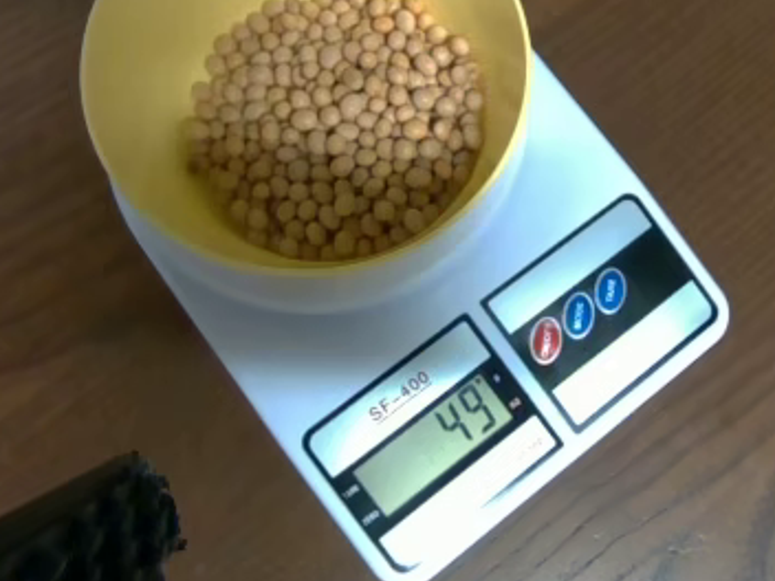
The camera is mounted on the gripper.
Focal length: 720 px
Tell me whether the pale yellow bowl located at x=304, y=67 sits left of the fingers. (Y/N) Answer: Y
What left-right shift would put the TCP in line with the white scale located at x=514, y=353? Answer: Right 0.007 m
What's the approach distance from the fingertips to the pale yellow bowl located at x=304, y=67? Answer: 0.160 m
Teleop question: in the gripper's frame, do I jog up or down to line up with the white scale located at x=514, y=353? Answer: Down
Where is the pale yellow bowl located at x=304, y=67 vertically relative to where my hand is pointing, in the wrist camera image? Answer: Up 0.026 m
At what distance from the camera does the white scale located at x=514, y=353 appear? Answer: 0.242 m
